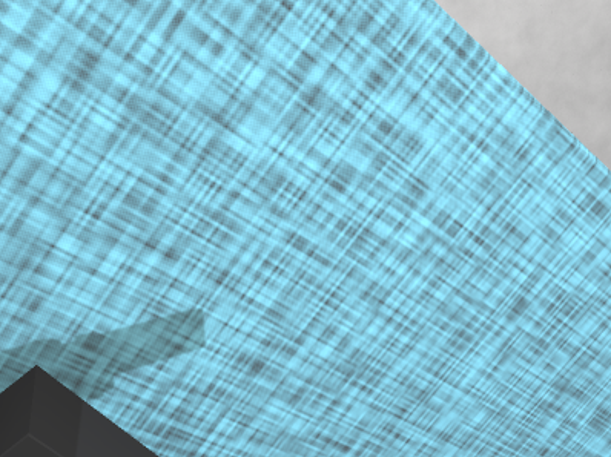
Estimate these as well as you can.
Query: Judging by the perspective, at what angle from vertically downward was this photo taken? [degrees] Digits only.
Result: 28
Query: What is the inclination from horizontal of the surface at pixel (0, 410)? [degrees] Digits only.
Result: 90
